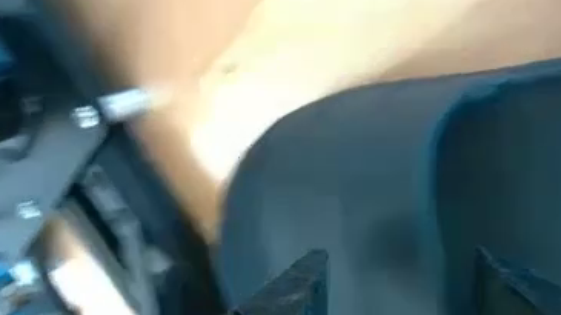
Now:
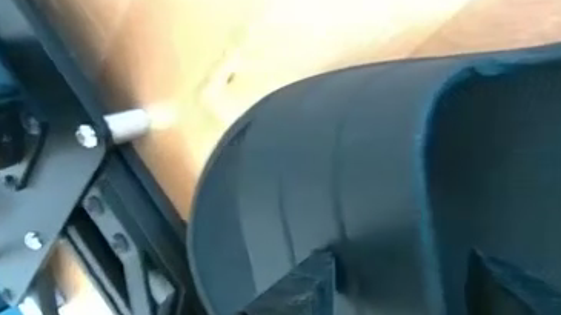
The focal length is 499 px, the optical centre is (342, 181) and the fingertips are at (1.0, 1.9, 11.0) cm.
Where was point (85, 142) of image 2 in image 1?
[82, 123]
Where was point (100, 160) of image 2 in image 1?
[99, 138]
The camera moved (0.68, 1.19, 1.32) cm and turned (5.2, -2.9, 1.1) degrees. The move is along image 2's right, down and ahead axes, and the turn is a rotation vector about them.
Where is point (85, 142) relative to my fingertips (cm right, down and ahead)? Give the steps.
In image 1: (82, 123)
Lens distortion: small
Corrected for the turn = (82, 123) rotated by (-5.2, 2.9, -1.1) degrees = (114, 174)
Shift in y = 174 - 142 = 32 px
Pixels from centre = 174 - 181 = -7 px
Depth = (focal length * move down - pixels from centre * move ahead) / shift = (499 * 1.19 - (-7) * 1.32) / 32 = (593.81 - (-9.24)) / 32 = 603.05 / 32 = 18.8 cm
Right of the camera = (x - centre x) * depth / focal length = (85 - 342) * 18.8 / 499 = -9.7 cm
Down from the camera = (y - centre y) * depth / focal length = (142 - 181) * 18.8 / 499 = -1.5 cm
Offset = (right, down, depth) - fingertips = (-9.7, -1.5, 18.8) - (1.0, 1.9, 11.0) = (-10.7, -3.4, 7.8) cm
Is that point where the fingertips would close? no
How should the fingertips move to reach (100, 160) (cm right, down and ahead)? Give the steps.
In image 1: (99, 138)
Lens distortion: small
Corrected for the turn = (99, 138) rotated by (-5.2, 2.9, -1.1) degrees = (130, 188)
Shift in x = 130 - 100 = 30 px
Pixels from centre = 130 - 342 = -212 px
Depth = (focal length * move right - pixels from centre * move ahead) / shift = (499 * 0.68 - (-212) * 1.32) / 30 = (339.32 - (-279.84)) / 30 = 619.16 / 30 = 20.6 cm
Right of the camera = (x - centre x) * depth / focal length = (100 - 342) * 20.6 / 499 = -10.0 cm
Down from the camera = (y - centre y) * depth / focal length = (160 - 181) * 20.6 / 499 = -0.9 cm
Offset = (right, down, depth) - fingertips = (-10.0, -0.9, 20.6) - (1.0, 1.9, 11.0) = (-11.0, -2.8, 9.6) cm
Is that point where the fingertips would close? no
